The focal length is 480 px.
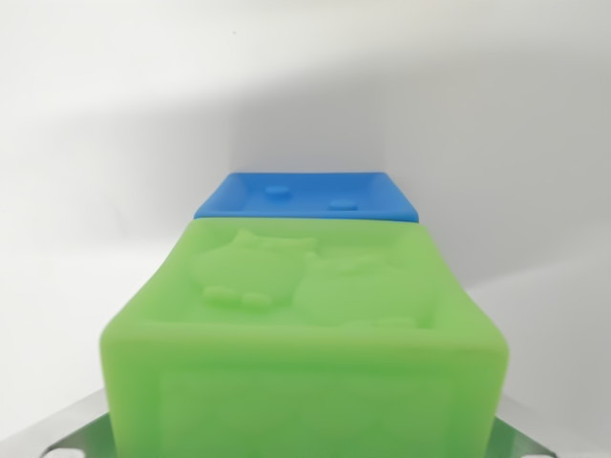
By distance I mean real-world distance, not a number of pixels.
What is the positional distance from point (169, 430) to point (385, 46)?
0.412ft

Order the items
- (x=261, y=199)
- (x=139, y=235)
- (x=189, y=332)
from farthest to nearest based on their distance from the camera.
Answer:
(x=139, y=235)
(x=261, y=199)
(x=189, y=332)

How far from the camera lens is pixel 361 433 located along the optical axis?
0.074 meters

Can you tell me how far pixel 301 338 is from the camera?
6.9 centimetres

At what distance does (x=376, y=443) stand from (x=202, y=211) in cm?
6.5

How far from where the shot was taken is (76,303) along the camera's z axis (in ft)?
0.590

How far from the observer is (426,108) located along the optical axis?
0.515 feet

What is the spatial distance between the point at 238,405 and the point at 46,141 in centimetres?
13.2

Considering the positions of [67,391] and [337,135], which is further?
[67,391]

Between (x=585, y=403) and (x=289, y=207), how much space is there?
14.8 centimetres

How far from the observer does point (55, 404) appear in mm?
193

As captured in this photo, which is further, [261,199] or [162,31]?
[162,31]

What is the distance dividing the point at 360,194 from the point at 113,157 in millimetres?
85

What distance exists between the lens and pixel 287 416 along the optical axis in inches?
2.84

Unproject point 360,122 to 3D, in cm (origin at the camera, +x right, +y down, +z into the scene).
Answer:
(1.6, -3.5, 15.9)

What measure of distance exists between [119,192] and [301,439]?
0.400 ft

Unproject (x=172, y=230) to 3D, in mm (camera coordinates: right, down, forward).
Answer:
(-49, 0, 171)

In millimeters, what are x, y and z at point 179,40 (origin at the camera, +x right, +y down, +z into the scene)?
(-42, -59, 152)

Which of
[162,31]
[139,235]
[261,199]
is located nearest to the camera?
[261,199]

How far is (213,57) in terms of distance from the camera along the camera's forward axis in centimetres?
15.3

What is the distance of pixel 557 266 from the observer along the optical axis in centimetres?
17.2

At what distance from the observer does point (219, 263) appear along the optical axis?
0.282ft

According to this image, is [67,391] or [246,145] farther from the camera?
[67,391]
